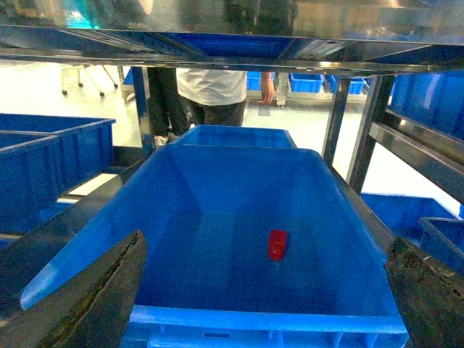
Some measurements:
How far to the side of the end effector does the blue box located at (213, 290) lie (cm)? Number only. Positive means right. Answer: -4.8
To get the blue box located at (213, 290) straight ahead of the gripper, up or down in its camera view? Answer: down
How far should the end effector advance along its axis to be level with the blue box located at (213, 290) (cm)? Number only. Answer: 24.5
